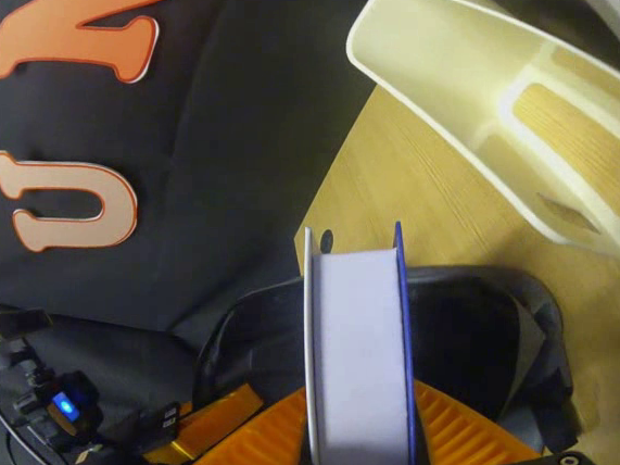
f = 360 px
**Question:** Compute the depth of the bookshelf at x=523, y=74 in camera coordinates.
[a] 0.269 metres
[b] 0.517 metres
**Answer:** [a] 0.269 metres

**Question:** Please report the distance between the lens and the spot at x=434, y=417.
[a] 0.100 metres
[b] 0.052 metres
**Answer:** [a] 0.100 metres

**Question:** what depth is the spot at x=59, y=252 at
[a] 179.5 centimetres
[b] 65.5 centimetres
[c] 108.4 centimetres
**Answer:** [b] 65.5 centimetres

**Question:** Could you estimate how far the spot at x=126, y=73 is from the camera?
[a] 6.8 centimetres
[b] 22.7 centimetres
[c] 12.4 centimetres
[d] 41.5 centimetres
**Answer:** [d] 41.5 centimetres

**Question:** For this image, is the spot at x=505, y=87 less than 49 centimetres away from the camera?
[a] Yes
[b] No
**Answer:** [a] Yes

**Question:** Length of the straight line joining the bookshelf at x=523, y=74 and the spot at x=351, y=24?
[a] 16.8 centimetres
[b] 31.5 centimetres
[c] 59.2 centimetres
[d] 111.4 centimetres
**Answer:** [b] 31.5 centimetres

